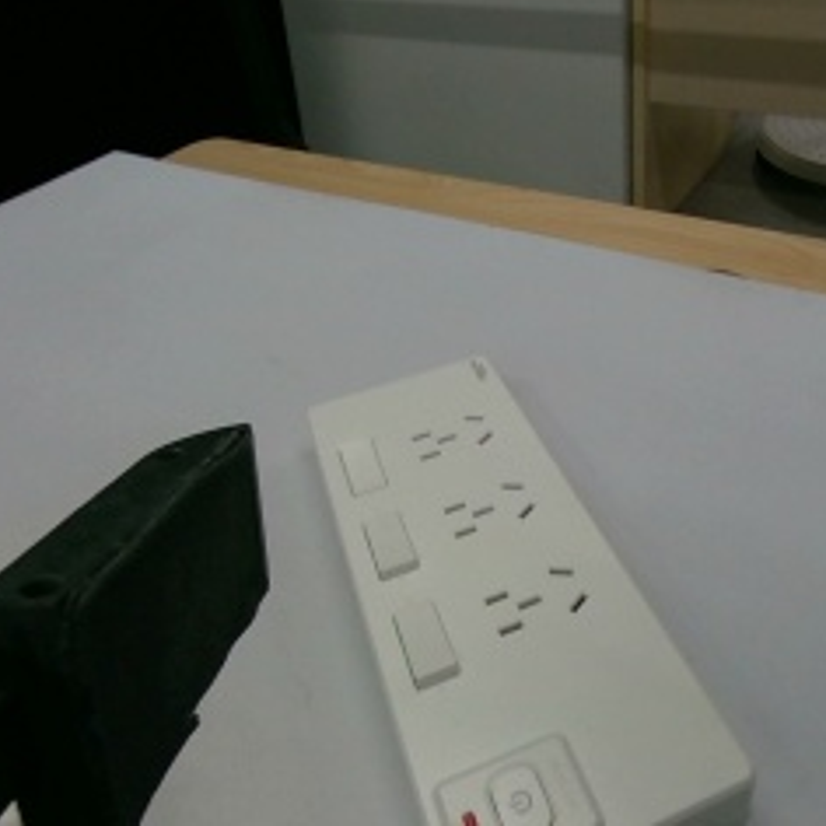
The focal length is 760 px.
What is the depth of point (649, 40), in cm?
145.2
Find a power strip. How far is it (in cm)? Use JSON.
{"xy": [565, 729], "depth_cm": 21.2}
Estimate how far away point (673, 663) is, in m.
0.225
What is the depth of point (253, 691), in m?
0.257
